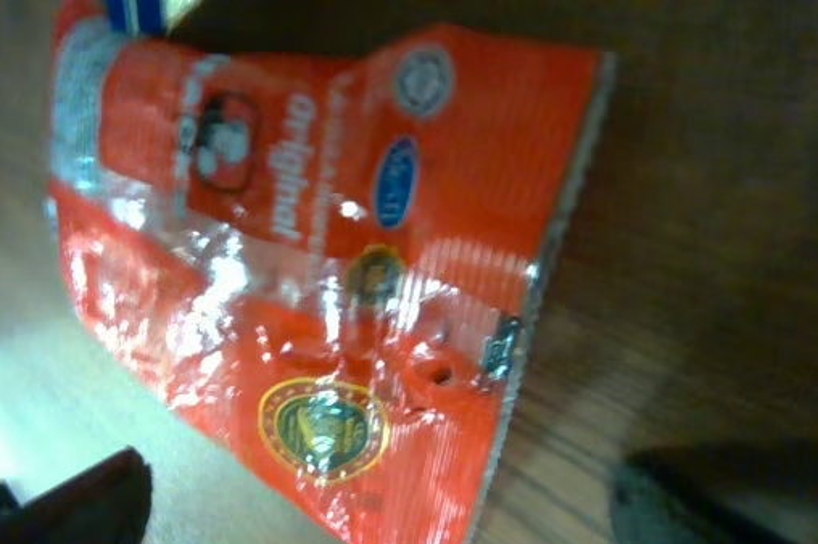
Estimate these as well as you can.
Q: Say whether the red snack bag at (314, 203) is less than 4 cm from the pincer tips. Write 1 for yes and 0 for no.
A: 0
